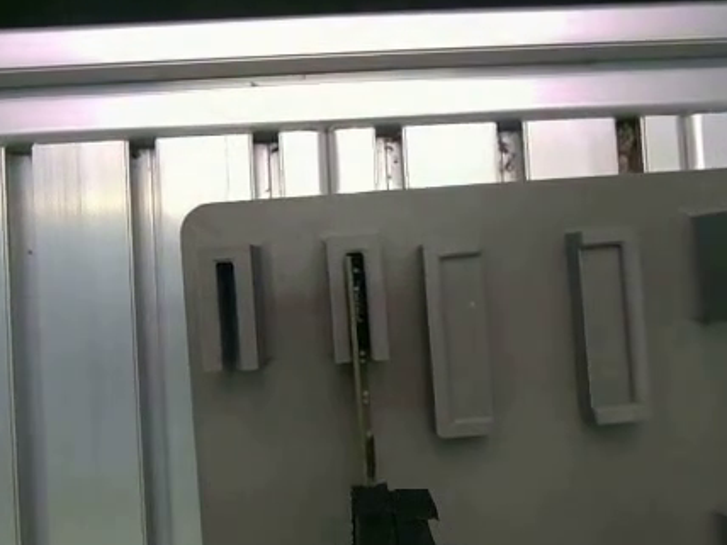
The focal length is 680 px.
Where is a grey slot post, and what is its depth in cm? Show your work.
Location: (605, 260)
Opposite edges: (601, 232), (618, 423)
Span in the image = sqrt((618 - 601)**2 + (423 - 232)**2) = 192 px
True span ~ 5.7 cm
Distance = focal length * true span / span in the image = 680 * 5.7 / 192 = 20.2 cm
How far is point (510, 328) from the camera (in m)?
0.210
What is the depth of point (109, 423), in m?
0.213
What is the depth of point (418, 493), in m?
0.154
